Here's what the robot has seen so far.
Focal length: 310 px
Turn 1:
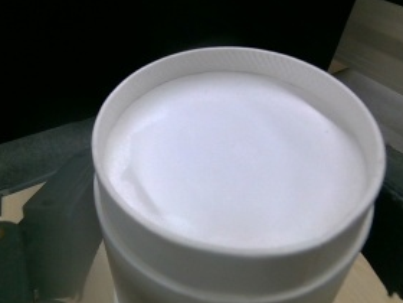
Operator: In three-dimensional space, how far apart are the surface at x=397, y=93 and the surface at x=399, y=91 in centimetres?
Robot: About 1 centimetre apart.
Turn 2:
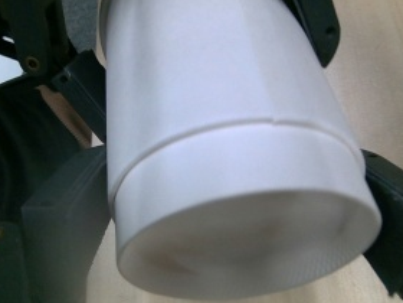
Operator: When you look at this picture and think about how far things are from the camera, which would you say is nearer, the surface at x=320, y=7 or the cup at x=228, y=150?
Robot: The cup at x=228, y=150, I think.
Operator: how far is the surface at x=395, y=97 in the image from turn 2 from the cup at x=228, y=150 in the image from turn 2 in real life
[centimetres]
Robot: About 15 centimetres, straight-line.
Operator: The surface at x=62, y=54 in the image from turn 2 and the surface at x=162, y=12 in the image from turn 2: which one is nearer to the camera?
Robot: The surface at x=162, y=12 in the image from turn 2 is in front.
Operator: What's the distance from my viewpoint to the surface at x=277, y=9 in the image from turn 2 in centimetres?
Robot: That's 8 centimetres.
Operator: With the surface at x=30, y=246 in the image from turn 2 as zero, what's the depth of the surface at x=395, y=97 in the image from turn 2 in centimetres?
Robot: 11 centimetres, approximately.
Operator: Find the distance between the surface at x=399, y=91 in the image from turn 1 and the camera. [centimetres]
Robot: Looks like 140 centimetres.
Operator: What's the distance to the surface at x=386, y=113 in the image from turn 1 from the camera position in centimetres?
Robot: It's 160 centimetres away.
